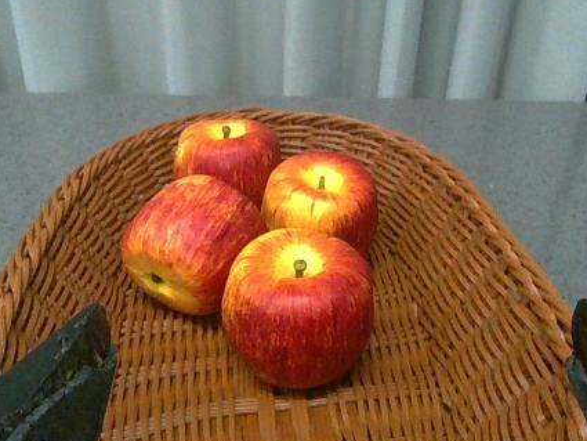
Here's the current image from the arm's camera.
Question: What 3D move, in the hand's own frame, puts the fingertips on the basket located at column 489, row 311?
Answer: Right 8.6 cm, down 10.7 cm, forward 11.3 cm

